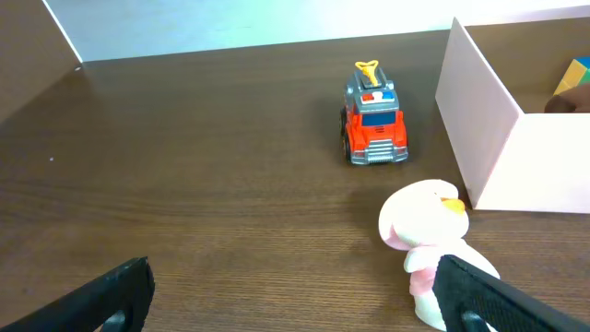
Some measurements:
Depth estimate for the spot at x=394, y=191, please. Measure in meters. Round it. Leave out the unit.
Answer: 0.29
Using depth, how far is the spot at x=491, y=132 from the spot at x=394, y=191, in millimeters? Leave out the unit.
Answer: 97
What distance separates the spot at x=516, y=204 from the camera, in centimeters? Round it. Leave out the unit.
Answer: 25
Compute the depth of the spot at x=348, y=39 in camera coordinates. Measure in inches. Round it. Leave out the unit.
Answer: 22
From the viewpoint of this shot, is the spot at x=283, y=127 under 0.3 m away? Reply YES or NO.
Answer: NO.
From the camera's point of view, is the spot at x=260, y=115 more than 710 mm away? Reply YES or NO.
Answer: NO.
